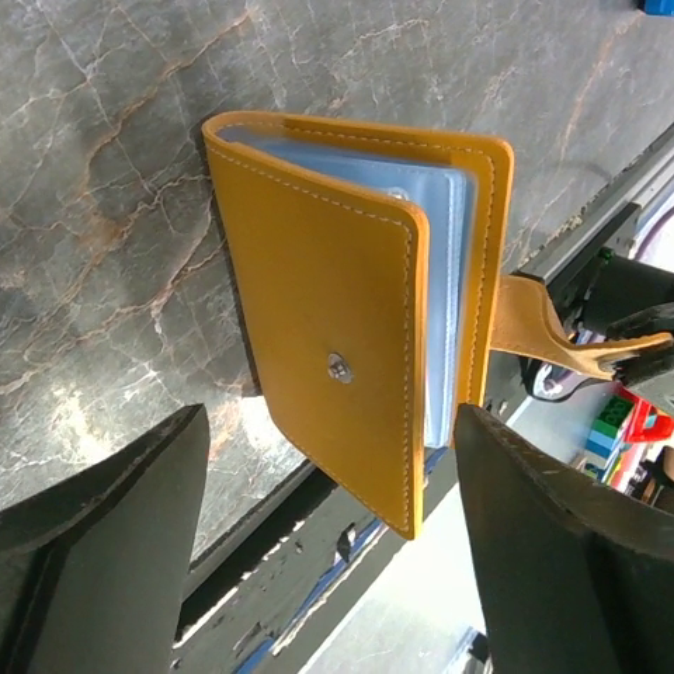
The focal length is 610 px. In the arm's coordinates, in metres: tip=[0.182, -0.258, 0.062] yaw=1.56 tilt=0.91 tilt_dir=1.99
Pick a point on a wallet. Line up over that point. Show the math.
Wallet: at (364, 204)
Where the gripper would land: (187, 337)
Offset right in the image ≈ -0.001 m
Offset up in the image ≈ 0.055 m
Image right, in the arm's axes = (cos(yaw), sin(yaw)) = (cos(1.56), sin(1.56)) = (0.011, 1.000)
Image up, in the arm's axes = (-sin(yaw), cos(yaw)) = (-1.000, 0.011)
Move = offset right × image right + offset up × image up = -0.001 × (0.011, 1.000) + 0.055 × (-1.000, 0.011) = (-0.055, 0.000) m
Goal = tip + move = (0.182, -0.258) + (-0.055, 0.000) = (0.127, -0.258) m
Distance to move = √((-0.055)² + 0.000²) = 0.055 m
Lined up before the move (within 0.02 m)? 0.055 ≥ 0.02, so no
